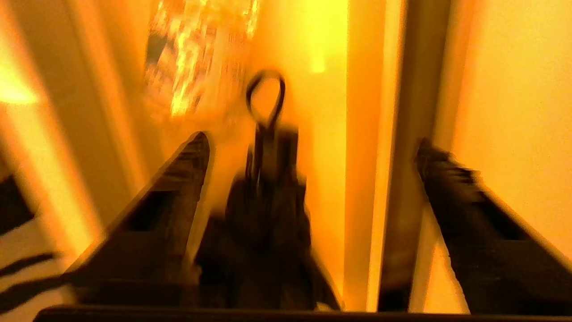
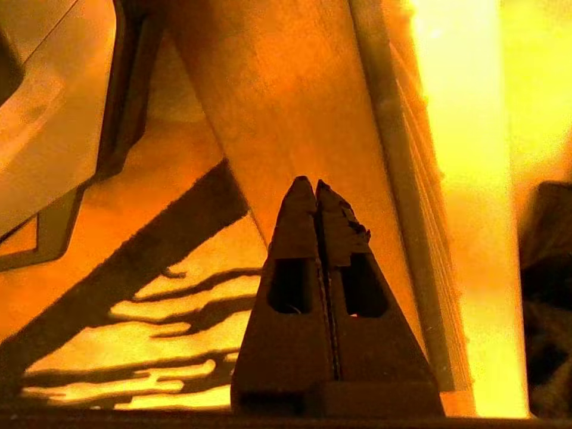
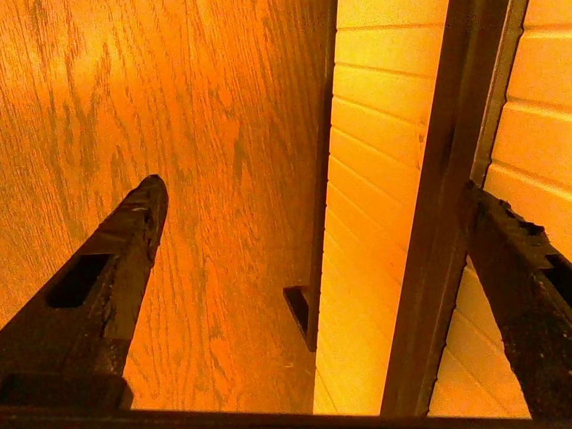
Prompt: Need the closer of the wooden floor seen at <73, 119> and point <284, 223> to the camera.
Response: The wooden floor seen at <73, 119>

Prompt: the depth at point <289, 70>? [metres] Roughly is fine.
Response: Around 0.38 m

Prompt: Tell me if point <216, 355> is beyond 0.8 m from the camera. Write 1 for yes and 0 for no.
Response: 0

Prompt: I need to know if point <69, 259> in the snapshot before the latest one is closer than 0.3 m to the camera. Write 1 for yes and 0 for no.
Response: 0

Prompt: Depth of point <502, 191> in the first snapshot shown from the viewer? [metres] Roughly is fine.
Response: Around 0.21 m

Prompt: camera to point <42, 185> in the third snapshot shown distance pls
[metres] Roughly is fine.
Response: Around 0.35 m

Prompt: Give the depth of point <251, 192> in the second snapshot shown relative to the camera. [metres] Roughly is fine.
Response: Around 0.58 m

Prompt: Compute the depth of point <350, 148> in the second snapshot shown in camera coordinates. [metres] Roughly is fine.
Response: Around 0.53 m

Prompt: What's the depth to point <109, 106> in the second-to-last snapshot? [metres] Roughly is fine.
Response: Around 0.28 m

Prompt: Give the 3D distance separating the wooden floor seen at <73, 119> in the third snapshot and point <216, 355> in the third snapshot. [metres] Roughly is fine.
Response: Around 0.33 m

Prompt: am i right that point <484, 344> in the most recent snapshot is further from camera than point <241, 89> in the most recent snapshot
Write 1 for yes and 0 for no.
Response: 0

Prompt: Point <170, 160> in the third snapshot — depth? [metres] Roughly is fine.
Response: Around 0.38 m

